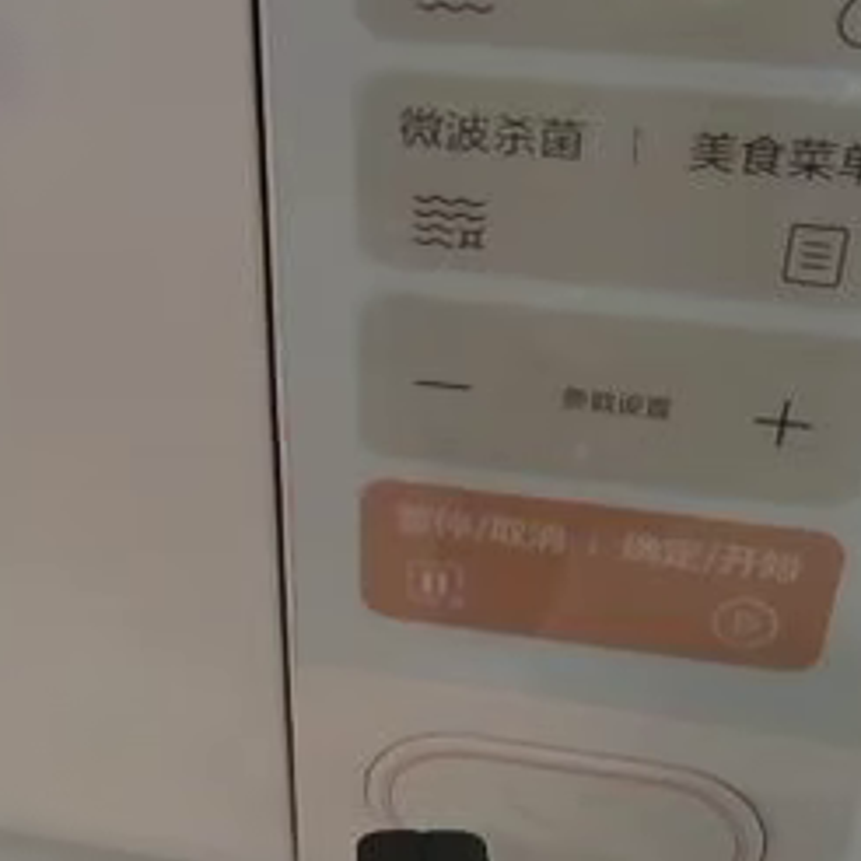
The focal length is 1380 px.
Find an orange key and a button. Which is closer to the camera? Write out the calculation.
Orange key: at (593, 572), depth ≈ 16.9 cm
Button: at (565, 817), depth ≈ 19.5 cm
Compare the depths: 16.9 < 19.5
Closer to the camera: orange key
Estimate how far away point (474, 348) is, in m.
0.155
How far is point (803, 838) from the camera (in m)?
0.188
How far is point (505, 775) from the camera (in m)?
0.193
